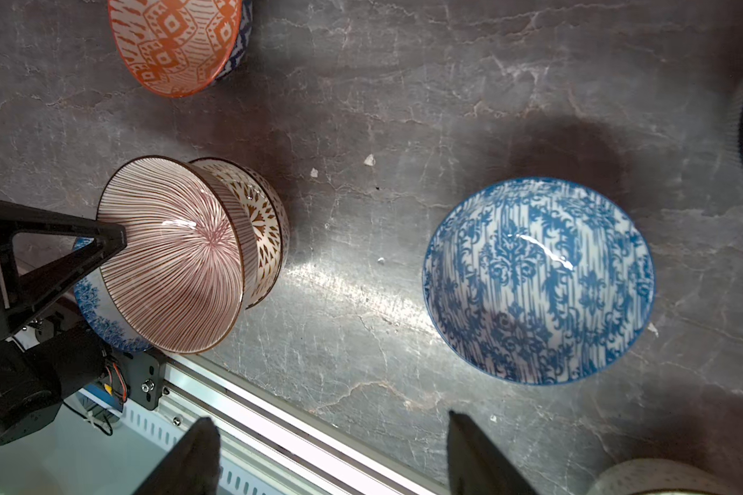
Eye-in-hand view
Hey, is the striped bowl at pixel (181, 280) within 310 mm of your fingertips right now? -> Yes
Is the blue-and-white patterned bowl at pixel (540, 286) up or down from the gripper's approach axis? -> Down
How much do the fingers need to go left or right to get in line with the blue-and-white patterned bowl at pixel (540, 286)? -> Right 145 mm
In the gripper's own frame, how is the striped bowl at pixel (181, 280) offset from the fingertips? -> Left 108 mm, down 60 mm and forward 158 mm
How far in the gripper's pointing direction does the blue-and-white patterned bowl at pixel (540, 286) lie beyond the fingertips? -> Approx. 146 mm
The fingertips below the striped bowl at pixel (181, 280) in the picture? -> Yes
